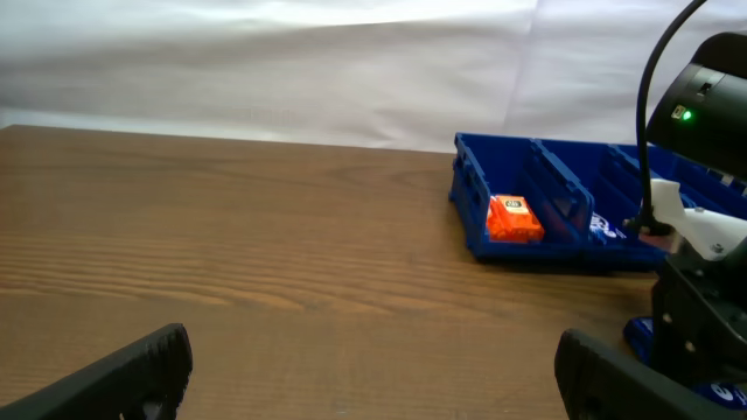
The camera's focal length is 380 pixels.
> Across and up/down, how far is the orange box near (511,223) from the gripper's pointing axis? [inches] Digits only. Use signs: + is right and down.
5.1, 4.2
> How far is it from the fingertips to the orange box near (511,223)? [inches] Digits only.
12.5
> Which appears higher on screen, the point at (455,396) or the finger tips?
the finger tips
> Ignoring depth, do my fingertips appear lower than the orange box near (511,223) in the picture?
yes
